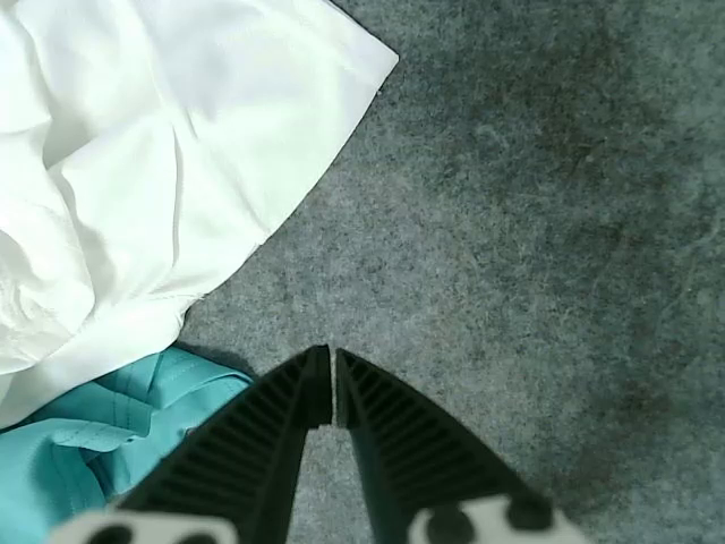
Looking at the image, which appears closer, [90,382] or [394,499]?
[394,499]

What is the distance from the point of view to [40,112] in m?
0.206

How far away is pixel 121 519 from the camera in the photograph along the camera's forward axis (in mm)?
73

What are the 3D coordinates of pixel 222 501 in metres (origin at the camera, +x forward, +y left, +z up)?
(0.082, 0.021, -0.037)

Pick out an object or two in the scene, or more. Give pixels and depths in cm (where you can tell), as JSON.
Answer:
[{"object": "teal shirt", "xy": [79, 443]}, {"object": "white shirt", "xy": [148, 170], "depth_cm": 21.4}]

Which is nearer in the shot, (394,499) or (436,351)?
(394,499)

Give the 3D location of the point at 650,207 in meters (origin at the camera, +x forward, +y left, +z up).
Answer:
(0.214, -0.123, 0.025)

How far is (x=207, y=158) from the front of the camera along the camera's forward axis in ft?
0.692

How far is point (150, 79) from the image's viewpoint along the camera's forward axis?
0.660ft

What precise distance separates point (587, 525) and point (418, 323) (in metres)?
0.156

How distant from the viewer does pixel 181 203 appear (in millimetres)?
218

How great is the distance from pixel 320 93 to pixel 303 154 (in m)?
0.025

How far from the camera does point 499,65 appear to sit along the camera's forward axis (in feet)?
0.640

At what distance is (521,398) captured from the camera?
25.0 centimetres

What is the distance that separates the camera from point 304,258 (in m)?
0.226

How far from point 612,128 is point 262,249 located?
0.150 metres

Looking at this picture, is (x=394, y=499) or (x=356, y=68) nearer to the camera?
(x=394, y=499)

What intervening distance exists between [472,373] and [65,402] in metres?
0.183
